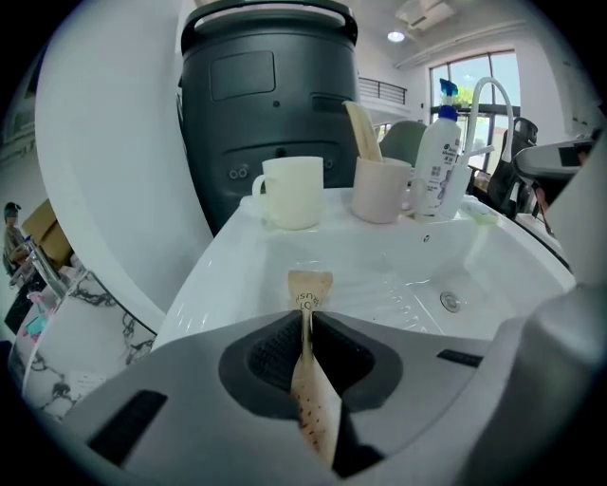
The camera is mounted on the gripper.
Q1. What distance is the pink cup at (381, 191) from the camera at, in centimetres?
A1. 18.4

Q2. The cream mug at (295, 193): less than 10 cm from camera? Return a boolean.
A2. False

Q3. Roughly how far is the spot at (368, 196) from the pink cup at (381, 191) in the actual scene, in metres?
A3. 0.021

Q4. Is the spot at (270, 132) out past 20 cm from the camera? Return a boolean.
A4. True

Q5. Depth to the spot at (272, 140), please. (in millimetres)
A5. 305

